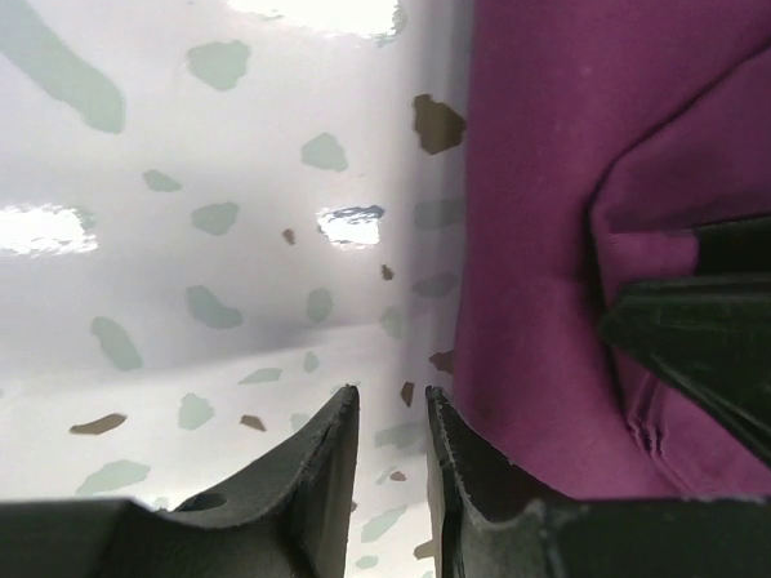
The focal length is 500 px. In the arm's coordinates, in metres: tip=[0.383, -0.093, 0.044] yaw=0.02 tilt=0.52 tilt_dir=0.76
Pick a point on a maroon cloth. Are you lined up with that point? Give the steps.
Maroon cloth: at (634, 119)
Going straight down, the gripper lands at: (362, 342)
Offset right in the image ≈ 0.056 m
Offset up in the image ≈ 0.076 m
Image right, in the arm's axes = (cos(yaw), sin(yaw)) = (cos(0.02), sin(0.02)) = (1.000, 0.020)
Image up, in the arm's axes = (-sin(yaw), cos(yaw)) = (-0.020, 1.000)
Move = offset right · image right + offset up · image up = 0.056 · (1.000, 0.020) + 0.076 · (-0.020, 1.000) = (0.054, 0.077) m
New position = tip + move = (0.383, -0.093) + (0.054, 0.077) = (0.437, -0.016) m
Length of the move = √(0.054² + 0.077²) = 0.094 m
Lined up (within 0.02 m)? 0.094 ≥ 0.02, so no
